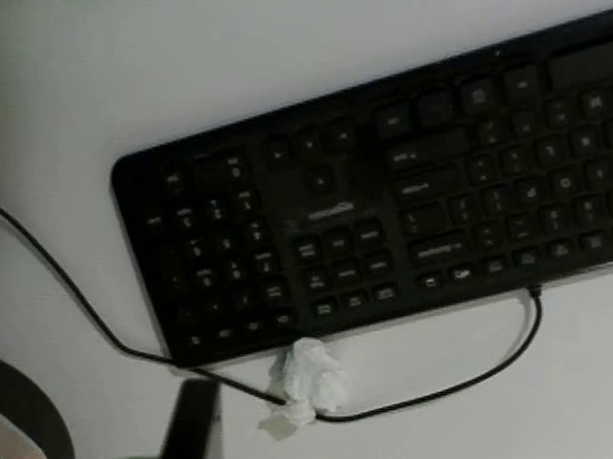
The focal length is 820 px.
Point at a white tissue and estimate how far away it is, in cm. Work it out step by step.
Pixel: (313, 375)
Edge pixels: (312, 421), (318, 341)
Apparent size = √((318 - 312)² + (421 - 341)²) = 80 px
True size ≈ 5.0 cm
Depth = focal length · true size / apparent size = 820 · 5.0 / 80 = 51.2 cm
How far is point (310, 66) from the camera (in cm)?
46.1
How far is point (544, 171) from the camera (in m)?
0.457
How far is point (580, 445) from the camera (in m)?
0.540
